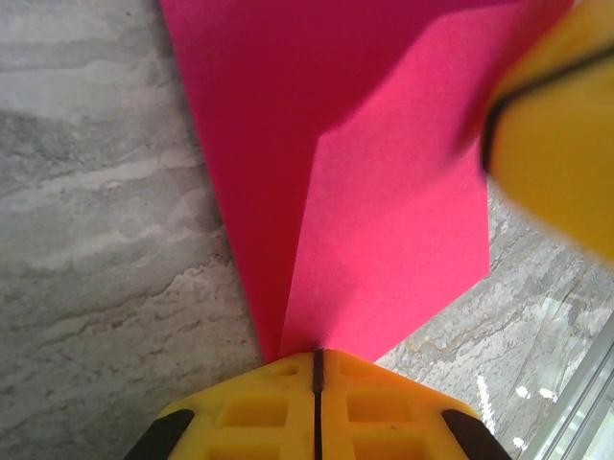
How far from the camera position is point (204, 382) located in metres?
0.077

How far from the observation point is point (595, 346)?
24.3cm

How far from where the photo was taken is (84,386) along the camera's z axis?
64 millimetres

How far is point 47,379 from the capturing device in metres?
0.060

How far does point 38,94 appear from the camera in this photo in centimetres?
5.3

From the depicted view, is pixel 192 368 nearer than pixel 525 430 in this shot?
Yes

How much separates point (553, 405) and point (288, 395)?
21.6cm

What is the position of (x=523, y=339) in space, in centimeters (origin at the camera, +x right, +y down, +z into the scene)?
(9.6, 5.0, 17.0)

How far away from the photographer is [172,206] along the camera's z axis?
67mm

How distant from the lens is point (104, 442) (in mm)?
67

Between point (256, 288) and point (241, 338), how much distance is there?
1.3 centimetres

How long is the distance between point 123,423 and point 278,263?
41 mm

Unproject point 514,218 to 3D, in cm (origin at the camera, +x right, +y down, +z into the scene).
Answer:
(7.8, -0.5, 14.4)

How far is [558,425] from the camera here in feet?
0.748

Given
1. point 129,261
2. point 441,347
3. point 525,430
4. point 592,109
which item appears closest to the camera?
point 592,109

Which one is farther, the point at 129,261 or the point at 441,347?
the point at 441,347

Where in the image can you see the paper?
(384, 210)

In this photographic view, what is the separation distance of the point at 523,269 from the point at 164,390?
145 millimetres
